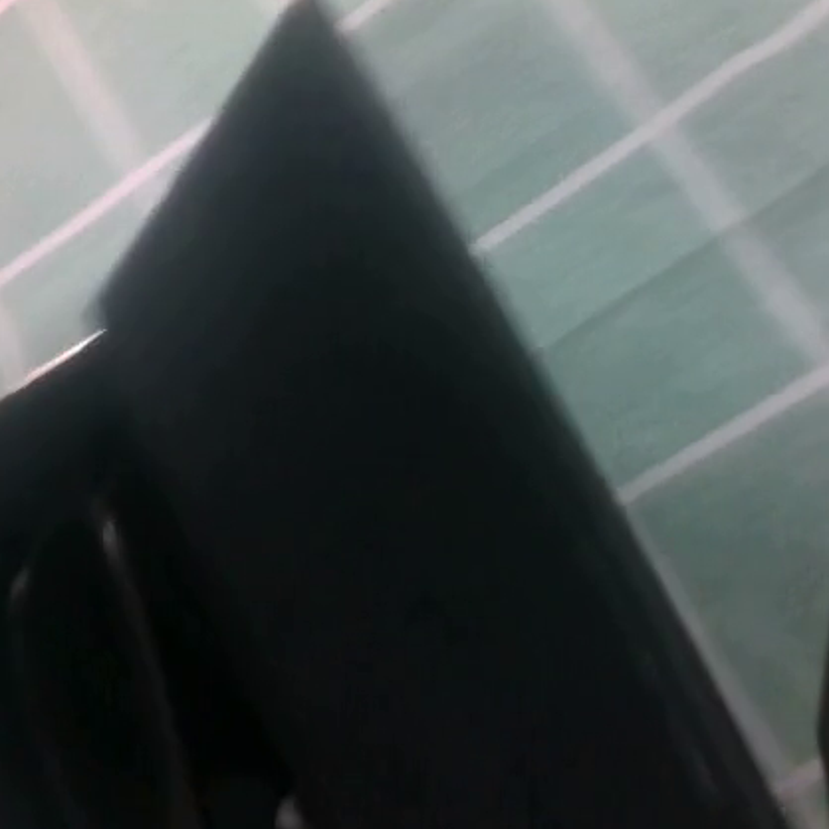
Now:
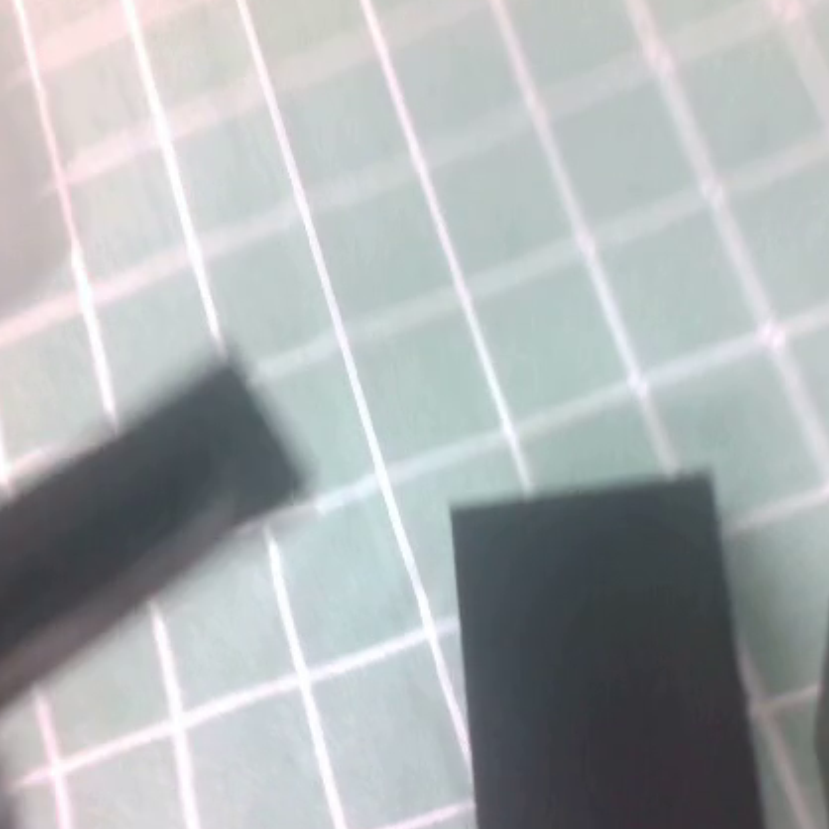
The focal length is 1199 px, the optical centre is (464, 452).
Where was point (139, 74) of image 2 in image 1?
out of view
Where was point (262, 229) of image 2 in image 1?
out of view
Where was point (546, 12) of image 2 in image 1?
out of view
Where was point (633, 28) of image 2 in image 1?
out of view
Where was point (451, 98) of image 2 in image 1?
out of view
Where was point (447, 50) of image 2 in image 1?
out of view
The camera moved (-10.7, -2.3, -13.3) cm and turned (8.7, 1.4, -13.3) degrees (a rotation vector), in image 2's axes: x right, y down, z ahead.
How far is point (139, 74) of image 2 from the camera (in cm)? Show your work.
Match in image 1: out of view, so can't triangulate
Depth by eye ≈ 47.7 cm
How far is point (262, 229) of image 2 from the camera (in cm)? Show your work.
Match in image 1: out of view, so can't triangulate
Depth by eye ≈ 43.9 cm
